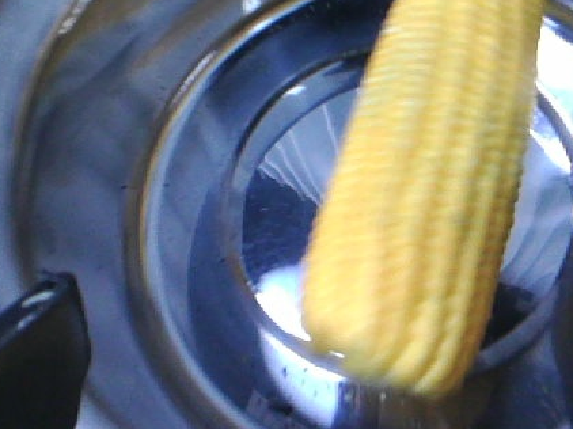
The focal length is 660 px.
> Exercise: find the lateral displacement from the fingertips to the corn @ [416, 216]. Measure in inches.
1.0 in to the right
> What is the depth gap between the gripper fingertips and the corn, along the approach direction only (inches)?
approximately 1.7 in
